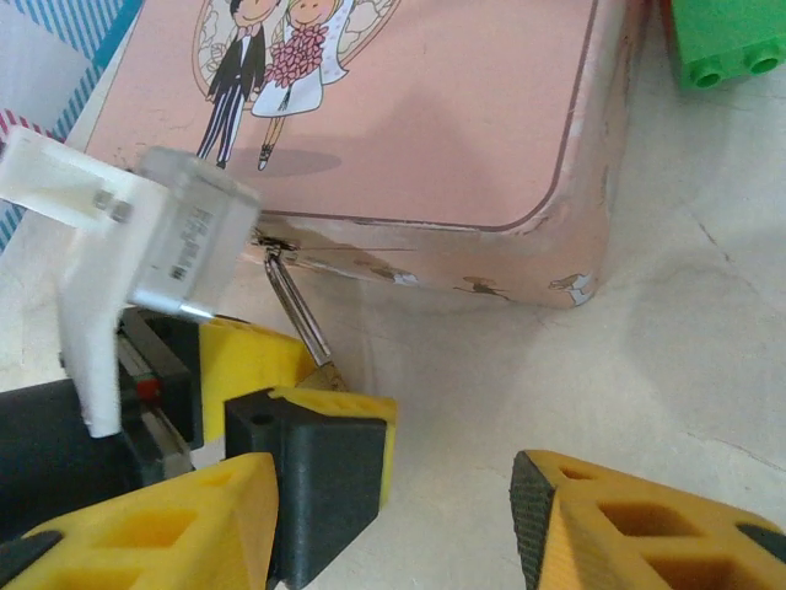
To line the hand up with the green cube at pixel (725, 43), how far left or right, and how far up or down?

Right 11.3 cm; up 7.8 cm

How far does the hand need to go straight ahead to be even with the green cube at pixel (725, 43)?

11.7 cm

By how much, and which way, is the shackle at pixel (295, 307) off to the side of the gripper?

Left 4.4 cm

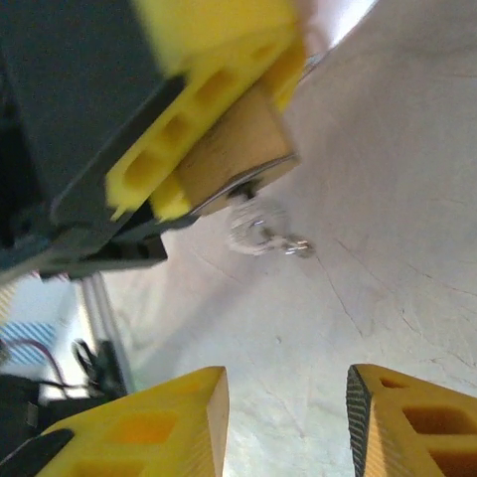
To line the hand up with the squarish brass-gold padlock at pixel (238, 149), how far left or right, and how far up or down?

Left 1.2 cm; up 5.1 cm

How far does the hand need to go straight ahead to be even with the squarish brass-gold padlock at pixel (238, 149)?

2.3 cm

